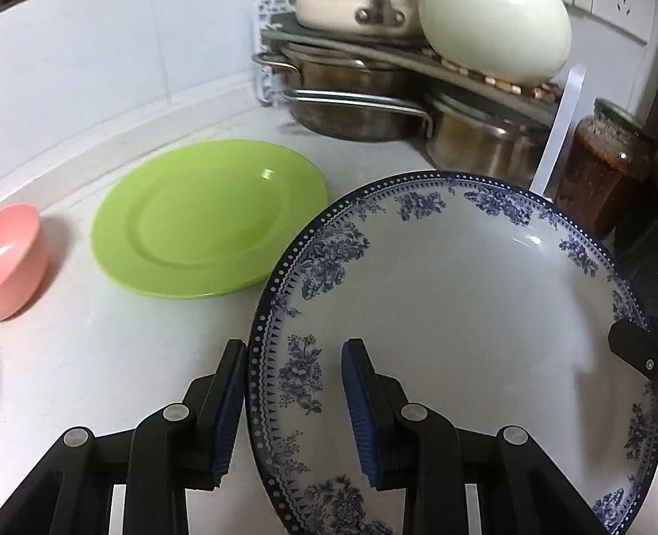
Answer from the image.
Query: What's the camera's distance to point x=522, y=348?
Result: Close to 15.1 centimeters.
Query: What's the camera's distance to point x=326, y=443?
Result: Close to 10.1 centimeters.
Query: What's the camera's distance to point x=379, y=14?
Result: Close to 27.5 centimeters.
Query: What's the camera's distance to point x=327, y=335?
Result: Close to 12.5 centimeters.
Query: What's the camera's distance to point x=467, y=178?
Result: Close to 18.5 centimeters.
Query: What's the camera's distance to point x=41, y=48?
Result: Close to 19.4 centimeters.
